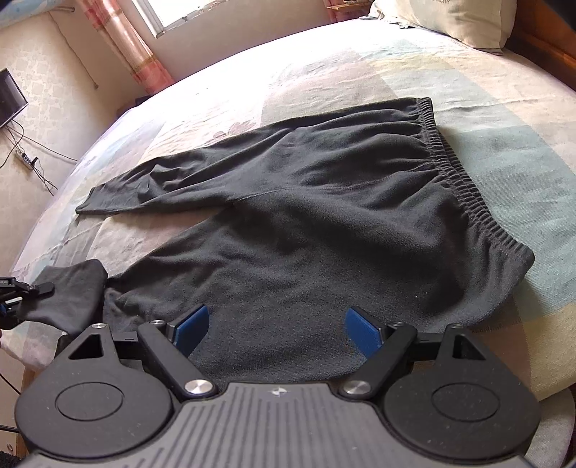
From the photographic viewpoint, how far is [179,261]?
28.7 centimetres

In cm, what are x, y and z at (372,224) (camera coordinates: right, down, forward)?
(7.5, -1.9, 20.9)

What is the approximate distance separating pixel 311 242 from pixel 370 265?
0.058 m

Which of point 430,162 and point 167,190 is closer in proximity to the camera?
point 430,162

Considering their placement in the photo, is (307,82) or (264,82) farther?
(264,82)

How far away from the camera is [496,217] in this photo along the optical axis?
18.5 cm

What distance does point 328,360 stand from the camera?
180 mm

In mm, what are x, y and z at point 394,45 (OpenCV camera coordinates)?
(310, -545, 519)

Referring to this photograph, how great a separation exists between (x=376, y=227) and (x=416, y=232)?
34 mm

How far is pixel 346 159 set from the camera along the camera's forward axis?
27.6 centimetres

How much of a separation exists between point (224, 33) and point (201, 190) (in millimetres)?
2426

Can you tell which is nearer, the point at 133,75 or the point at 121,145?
the point at 121,145

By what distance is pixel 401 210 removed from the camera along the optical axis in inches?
8.70

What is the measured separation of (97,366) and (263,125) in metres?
0.458

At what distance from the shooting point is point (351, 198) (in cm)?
25.3

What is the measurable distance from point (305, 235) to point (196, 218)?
164mm

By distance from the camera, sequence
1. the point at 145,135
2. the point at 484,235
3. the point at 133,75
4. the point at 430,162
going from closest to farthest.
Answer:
the point at 484,235 → the point at 430,162 → the point at 145,135 → the point at 133,75

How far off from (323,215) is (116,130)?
55.21 inches

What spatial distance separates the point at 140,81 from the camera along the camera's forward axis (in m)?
2.004

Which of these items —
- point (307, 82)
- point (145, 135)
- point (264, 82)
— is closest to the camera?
point (307, 82)

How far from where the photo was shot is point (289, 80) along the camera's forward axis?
537mm

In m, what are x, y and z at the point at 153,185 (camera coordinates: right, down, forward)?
(-0.228, -0.113, 0.440)

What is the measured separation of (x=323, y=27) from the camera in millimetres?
1050
